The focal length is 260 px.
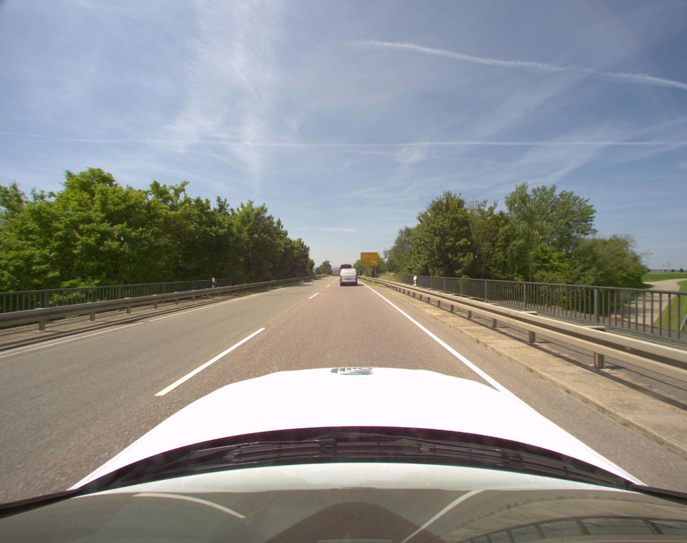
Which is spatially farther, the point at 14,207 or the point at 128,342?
the point at 14,207

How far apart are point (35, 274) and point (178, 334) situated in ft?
32.5

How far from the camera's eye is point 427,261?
25.6 meters

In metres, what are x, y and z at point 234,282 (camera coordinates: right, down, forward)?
(-10.65, 1.12, 24.03)

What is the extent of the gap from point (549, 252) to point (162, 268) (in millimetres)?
43161

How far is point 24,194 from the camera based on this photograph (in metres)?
15.4

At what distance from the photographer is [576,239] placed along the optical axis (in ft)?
114

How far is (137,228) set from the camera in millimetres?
14674

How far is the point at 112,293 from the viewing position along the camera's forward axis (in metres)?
12.0

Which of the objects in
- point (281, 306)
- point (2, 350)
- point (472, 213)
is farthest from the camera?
point (472, 213)

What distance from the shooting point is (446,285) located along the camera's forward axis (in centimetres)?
1534

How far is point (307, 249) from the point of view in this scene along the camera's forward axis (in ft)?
189

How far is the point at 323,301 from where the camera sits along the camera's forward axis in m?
13.4

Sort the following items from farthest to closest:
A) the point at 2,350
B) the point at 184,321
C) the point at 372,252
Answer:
the point at 372,252
the point at 184,321
the point at 2,350

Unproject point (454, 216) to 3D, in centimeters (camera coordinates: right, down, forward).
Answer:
(878, -436, 2132)

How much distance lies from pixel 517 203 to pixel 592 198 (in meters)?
22.4

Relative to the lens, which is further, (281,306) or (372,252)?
(372,252)

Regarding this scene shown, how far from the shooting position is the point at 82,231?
12.0m

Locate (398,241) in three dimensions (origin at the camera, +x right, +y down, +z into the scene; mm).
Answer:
(7004, -3994, 36066)

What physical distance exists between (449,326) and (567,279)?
115 feet

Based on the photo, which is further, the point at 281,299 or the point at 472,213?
the point at 472,213

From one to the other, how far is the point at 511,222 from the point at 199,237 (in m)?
26.6

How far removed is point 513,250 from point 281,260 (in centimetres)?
3147
